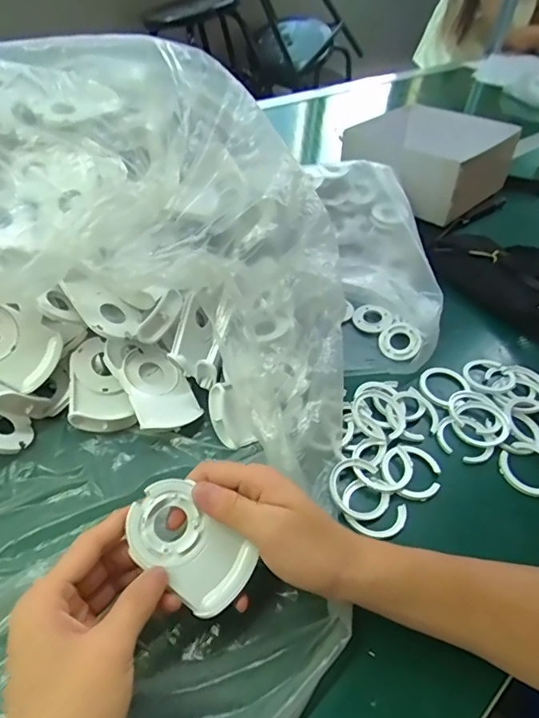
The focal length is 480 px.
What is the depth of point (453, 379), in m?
0.485
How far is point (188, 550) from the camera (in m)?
0.294
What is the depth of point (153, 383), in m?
0.423
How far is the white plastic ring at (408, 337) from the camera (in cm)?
52.0
